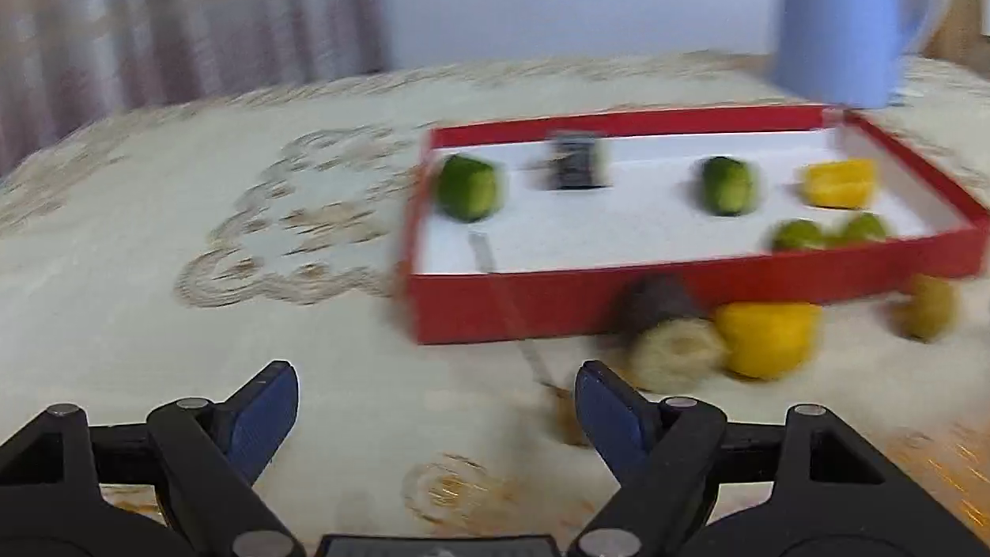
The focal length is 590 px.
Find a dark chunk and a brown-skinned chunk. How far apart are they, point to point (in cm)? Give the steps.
Dark chunk: at (574, 163), depth: about 34.4 cm
Brown-skinned chunk: at (669, 337), depth: about 19.3 cm
Gap in the image plane: about 7.7 cm
Depth gap = 34.4 - 19.3 = 15.1 cm
Straight-line distance = sqrt(gap in the image plane^2 + depth gap^2) = sqrt(7.7^2 + 15.1^2) = 16.9 cm
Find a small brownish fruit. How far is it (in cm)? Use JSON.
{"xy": [927, 309], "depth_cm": 18.8}
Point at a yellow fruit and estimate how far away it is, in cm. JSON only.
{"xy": [768, 337], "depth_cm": 19.3}
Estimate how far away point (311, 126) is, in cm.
56.2
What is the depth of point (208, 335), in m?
0.265
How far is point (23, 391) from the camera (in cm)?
22.8
